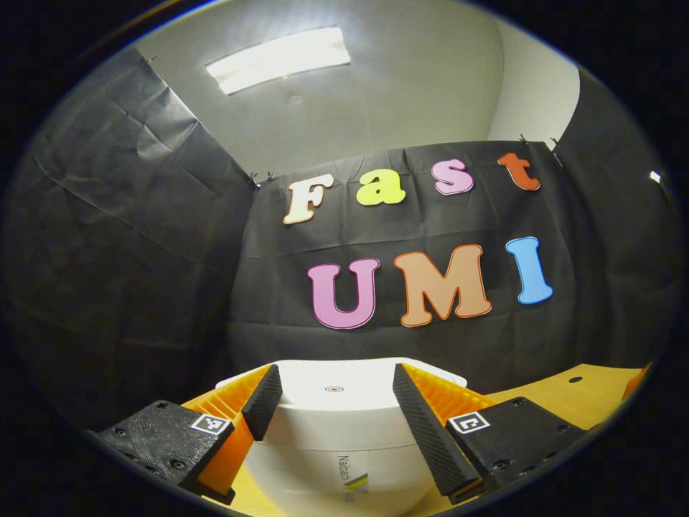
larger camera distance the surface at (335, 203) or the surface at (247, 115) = the surface at (247, 115)
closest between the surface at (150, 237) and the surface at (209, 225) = the surface at (150, 237)
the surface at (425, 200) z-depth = 89.3 centimeters
